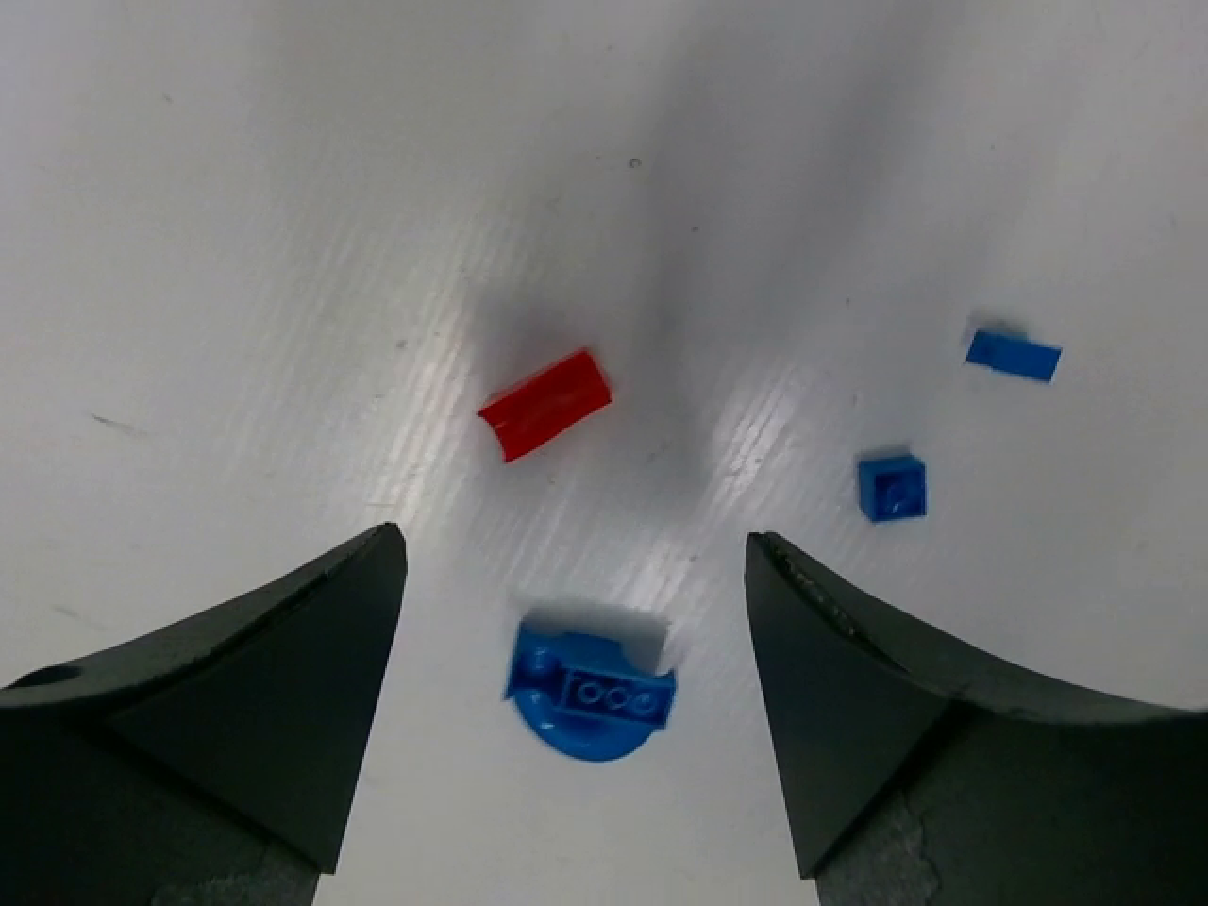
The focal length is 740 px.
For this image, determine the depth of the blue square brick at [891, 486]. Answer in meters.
~0.203 meters
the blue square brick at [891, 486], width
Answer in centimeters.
~1.8 centimeters
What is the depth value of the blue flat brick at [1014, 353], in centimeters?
~18.7 centimeters
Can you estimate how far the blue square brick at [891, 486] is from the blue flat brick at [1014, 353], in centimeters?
~4.6 centimeters
